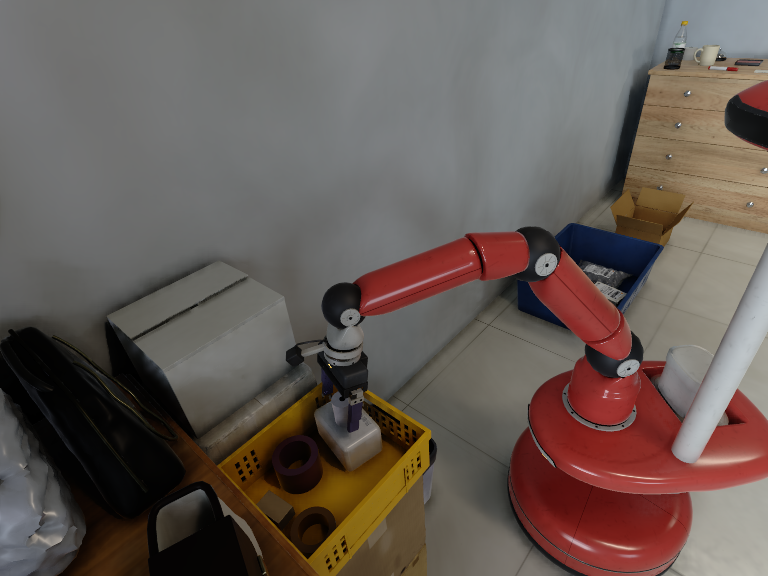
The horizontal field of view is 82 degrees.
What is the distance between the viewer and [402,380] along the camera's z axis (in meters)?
1.785

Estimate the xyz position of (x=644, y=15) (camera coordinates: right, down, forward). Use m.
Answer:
(1.457, -1.524, 2.484)

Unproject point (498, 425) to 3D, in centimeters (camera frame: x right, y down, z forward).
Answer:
(41.5, 49.8, 161.0)

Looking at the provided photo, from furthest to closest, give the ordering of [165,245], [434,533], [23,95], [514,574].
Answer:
[434,533], [514,574], [165,245], [23,95]

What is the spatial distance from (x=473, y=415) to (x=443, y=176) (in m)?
0.877

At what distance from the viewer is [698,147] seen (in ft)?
8.275

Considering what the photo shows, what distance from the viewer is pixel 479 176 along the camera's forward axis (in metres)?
1.703

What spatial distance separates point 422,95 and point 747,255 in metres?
2.151

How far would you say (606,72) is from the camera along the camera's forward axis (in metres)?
2.338

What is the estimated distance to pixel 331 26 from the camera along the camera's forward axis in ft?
3.243

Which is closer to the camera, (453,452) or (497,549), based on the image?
(497,549)

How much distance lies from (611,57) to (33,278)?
2.657 meters

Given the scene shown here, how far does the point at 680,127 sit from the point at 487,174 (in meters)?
1.580

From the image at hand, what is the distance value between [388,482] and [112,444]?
0.415 metres

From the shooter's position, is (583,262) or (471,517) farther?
(583,262)

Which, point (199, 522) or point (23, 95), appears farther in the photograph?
point (23, 95)

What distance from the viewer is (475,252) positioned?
72.8 centimetres

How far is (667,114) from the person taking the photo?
254.6 cm

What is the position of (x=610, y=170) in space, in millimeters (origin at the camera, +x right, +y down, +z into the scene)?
(1529, -793, 2997)

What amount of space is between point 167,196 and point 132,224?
0.268 ft

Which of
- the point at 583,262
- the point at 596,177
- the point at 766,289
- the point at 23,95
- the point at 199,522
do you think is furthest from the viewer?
the point at 596,177

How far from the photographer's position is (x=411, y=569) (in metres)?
1.009

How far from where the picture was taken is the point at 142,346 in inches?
28.86
